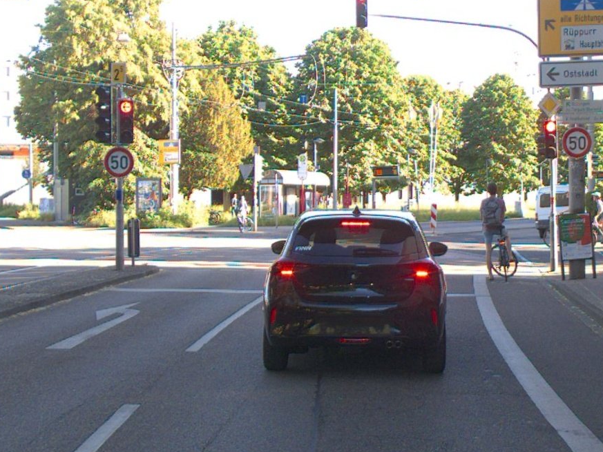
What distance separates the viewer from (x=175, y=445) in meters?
7.29

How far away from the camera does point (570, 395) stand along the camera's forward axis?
363 inches

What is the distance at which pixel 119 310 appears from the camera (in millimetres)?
15723

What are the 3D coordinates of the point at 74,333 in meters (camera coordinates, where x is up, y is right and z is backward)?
(-1.17, -2.59, -13.05)

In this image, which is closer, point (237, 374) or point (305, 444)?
point (305, 444)

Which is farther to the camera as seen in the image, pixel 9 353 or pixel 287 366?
pixel 9 353

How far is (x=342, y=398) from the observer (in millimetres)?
8938

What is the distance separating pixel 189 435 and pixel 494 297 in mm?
10949

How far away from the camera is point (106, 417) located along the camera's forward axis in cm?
821

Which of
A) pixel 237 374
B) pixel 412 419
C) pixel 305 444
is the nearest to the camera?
pixel 305 444

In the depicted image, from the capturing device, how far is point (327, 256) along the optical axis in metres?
9.89

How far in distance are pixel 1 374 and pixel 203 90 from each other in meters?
59.2

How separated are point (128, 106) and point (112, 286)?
150 feet

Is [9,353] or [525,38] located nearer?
[9,353]

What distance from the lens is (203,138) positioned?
68.1 m

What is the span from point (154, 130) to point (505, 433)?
63.6 metres

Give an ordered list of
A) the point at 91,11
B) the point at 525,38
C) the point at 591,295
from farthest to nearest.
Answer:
the point at 91,11
the point at 525,38
the point at 591,295

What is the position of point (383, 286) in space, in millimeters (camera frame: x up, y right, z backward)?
(-511, 730, -9873)

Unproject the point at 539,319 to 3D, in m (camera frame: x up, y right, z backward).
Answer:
(-1.18, 3.13, -14.51)

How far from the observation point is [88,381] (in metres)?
9.77

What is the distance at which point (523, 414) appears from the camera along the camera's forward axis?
8410 millimetres

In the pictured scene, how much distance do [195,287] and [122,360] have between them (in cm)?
830

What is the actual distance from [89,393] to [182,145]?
51120 mm
